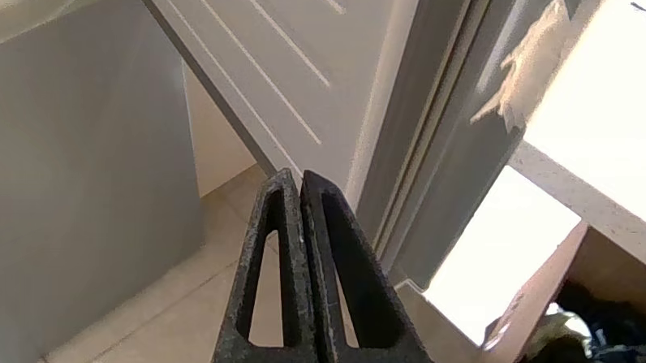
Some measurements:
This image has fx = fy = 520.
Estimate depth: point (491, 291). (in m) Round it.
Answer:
1.4 metres.
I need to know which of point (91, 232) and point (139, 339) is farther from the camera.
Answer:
Point (139, 339).
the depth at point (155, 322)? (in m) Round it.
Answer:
1.2 metres.
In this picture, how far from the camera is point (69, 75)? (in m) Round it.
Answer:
0.7 metres.
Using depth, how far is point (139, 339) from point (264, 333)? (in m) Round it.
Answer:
0.3 metres.
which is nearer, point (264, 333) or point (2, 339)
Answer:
Point (2, 339).
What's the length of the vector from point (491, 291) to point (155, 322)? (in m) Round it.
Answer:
0.9 metres.
